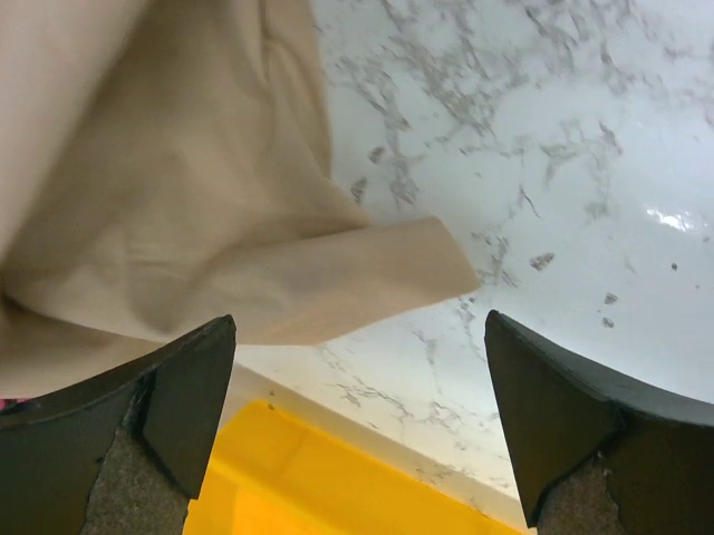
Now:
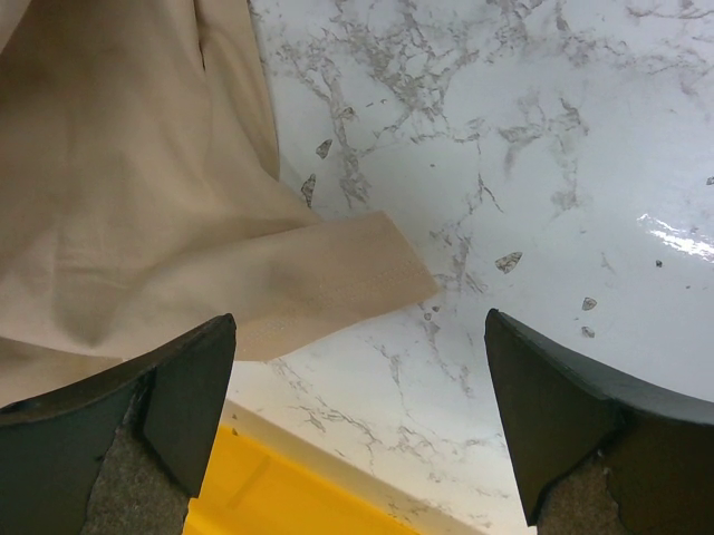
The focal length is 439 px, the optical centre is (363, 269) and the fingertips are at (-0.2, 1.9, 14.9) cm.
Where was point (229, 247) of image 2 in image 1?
[285, 244]
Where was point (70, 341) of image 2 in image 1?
[143, 329]
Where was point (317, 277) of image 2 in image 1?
[364, 274]
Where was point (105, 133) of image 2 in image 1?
[162, 132]
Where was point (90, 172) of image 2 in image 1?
[147, 169]
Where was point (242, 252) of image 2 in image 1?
[297, 250]
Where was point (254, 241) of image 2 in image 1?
[308, 241]
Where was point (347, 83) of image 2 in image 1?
[402, 96]
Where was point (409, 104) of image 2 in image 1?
[461, 119]
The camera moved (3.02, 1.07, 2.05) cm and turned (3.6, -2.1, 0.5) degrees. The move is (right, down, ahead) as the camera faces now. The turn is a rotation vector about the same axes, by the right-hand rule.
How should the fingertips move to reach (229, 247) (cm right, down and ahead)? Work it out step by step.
In image 1: (285, 244)
Lens distortion: small
With the camera's turn undone = (285, 244) rotated by (-3.6, 2.1, -0.5) degrees = (302, 272)
Disparity in x = 302 - 229 = 73 px
Pixels from centre = 302 - 363 = -61 px
Depth = (focal length · move right - pixels from centre · move ahead) / disparity = (439 · 3.02 - (-61) · 2.05) / 73 = (1325.78 - (-125.05)) / 73 = 1450.83 / 73 = 19.9 cm
Right of the camera = (x - centre x) · depth / focal length = (229 - 363) · 19.9 / 439 = -6.1 cm
Down from the camera = (y - centre y) · depth / focal length = (247 - 269) · 19.9 / 439 = -1.0 cm
From the fingertips = (right, down, depth) - fingertips = (-6.1, -1.0, 19.9) - (-0.2, 1.9, 14.9) = (-5.9, -2.9, 5.0) cm
Between the fingers? no
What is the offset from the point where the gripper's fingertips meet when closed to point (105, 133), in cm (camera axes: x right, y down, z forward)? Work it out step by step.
In image 1: (162, 132)
Lens distortion: small
With the camera's turn undone = (162, 132) rotated by (-3.6, 2.1, -0.5) degrees = (183, 165)
Disparity in x = 183 - 105 = 78 px
Pixels from centre = 183 - 363 = -180 px
Depth = (focal length · move right - pixels from centre · move ahead) / disparity = (439 · 3.02 - (-180) · 2.05) / 78 = (1325.78 - (-369)) / 78 = 1694.78 / 78 = 21.7 cm
Right of the camera ≈ -12.9 cm
Down from the camera ≈ -6.9 cm
From the fingertips = (right, down, depth) - fingertips = (-12.9, -6.9, 21.7) - (-0.2, 1.9, 14.9) = (-12.7, -8.8, 6.8) cm
Between the fingers? no
